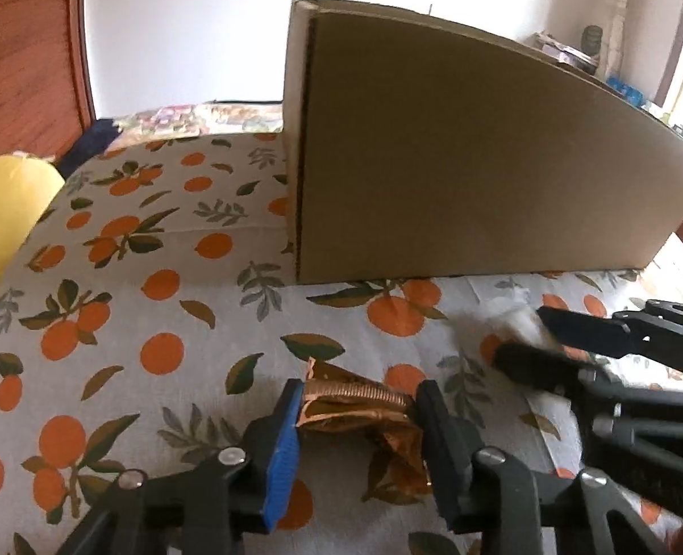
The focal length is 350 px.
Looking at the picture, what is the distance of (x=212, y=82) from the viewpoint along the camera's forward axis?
1566mm

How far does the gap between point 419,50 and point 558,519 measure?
0.442 ft

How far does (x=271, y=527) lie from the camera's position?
64 mm

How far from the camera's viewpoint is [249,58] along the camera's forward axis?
1.51 metres

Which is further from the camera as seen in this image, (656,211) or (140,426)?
(656,211)

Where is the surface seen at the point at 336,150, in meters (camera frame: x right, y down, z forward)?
(-0.002, -0.044, 0.116)

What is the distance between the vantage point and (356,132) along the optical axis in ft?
0.36

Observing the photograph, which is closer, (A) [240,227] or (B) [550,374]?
(B) [550,374]

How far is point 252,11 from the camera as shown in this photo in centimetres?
132.4

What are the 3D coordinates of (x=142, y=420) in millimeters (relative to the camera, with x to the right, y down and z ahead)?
(-79, 54, 112)

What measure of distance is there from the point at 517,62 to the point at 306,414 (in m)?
0.14

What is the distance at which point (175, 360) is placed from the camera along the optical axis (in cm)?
13.2

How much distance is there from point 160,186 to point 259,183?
7.4 centimetres

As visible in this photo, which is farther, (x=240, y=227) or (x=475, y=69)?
(x=240, y=227)

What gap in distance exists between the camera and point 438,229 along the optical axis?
15.3cm

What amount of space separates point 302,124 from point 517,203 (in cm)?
10.3

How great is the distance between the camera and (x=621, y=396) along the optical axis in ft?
0.26
